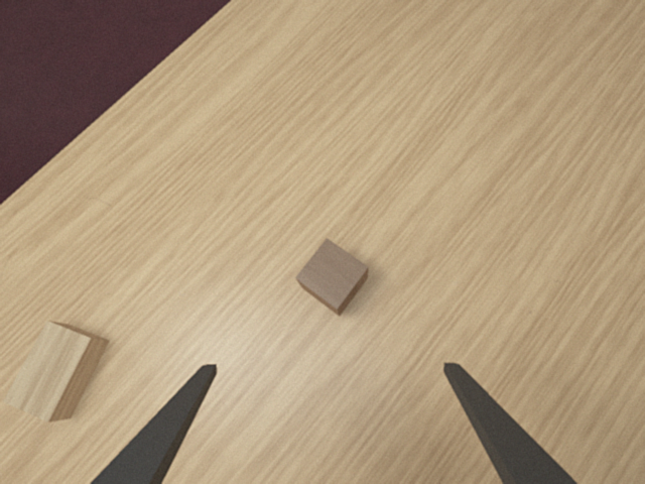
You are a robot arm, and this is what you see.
- In terms of distance from the camera, does the block at column 333, row 276 exceed the point at column 6, row 31?
- No
- Can you tell how far the point at column 587, row 202 is from the camera?
- 268 mm
- What distance is the point at column 286, row 464 from the camera at?
- 233 mm
- What distance is there between the block at column 333, row 276 and the point at column 349, row 269?
- 11 mm
- How far apart, point to point, are the point at column 418, row 390 and the point at column 17, row 388?
- 255 mm
